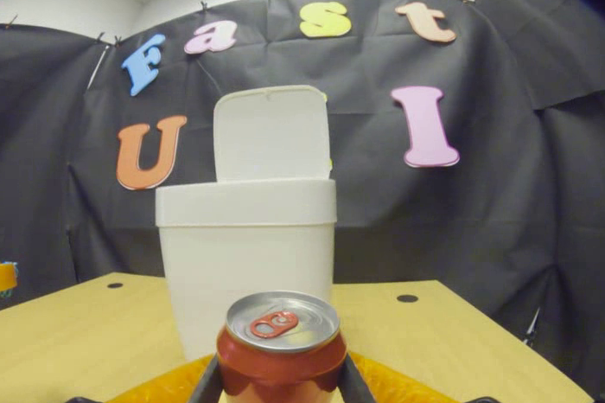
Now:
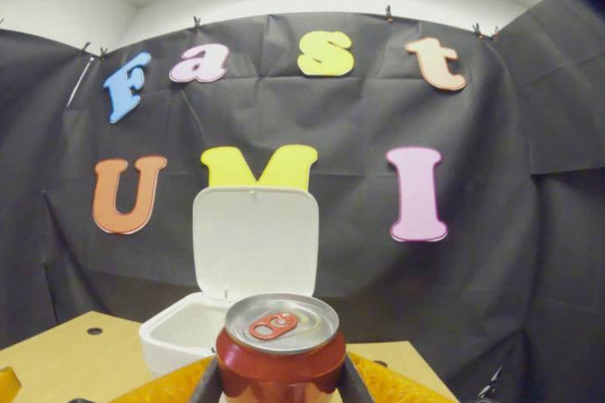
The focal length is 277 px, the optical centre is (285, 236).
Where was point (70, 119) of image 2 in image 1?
[91, 99]
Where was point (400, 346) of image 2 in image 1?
[430, 285]
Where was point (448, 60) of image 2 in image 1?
[436, 18]
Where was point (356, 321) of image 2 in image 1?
[381, 254]
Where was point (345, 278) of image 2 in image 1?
[364, 207]
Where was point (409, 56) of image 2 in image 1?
[400, 17]
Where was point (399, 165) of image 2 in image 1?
[404, 102]
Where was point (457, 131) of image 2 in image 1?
[455, 74]
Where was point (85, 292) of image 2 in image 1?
[106, 250]
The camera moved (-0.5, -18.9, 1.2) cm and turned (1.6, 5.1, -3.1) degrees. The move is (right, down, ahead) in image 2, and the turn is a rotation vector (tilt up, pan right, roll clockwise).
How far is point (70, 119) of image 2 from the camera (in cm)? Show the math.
In image 1: (91, 99)
Lens distortion: too large to triangulate
Depth by eye ~ 82.7 cm
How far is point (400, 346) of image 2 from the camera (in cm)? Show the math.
In image 1: (430, 285)
Lens distortion: too large to triangulate
Depth by eye ~ 75.6 cm
